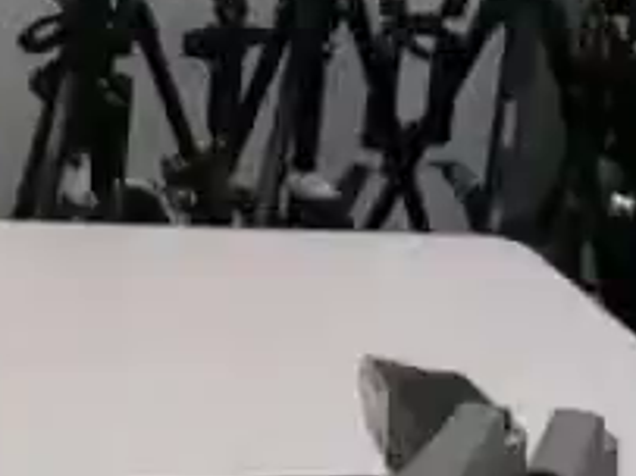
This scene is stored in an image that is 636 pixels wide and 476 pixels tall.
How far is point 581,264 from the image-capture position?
1351mm

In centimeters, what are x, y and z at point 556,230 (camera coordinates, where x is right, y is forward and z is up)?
(28.6, 135.2, 1.2)

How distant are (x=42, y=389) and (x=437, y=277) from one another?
28.7cm

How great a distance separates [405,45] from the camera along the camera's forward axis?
1436 millimetres

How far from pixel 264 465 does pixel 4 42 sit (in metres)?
1.256

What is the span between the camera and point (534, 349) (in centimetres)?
59.6

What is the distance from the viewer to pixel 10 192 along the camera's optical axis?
5.296 feet

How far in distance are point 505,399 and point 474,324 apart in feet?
0.279

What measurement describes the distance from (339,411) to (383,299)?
144mm

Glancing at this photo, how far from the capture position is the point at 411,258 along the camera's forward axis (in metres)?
0.706

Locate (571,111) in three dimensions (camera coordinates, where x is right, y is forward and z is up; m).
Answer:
(0.308, 1.357, 0.160)

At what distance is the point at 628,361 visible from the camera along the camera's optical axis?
0.597 metres

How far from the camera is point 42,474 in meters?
0.421

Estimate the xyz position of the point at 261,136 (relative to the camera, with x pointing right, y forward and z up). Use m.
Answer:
(-0.075, 1.309, 0.128)

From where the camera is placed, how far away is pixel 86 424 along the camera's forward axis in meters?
0.463

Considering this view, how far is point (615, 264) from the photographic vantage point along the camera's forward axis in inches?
54.25
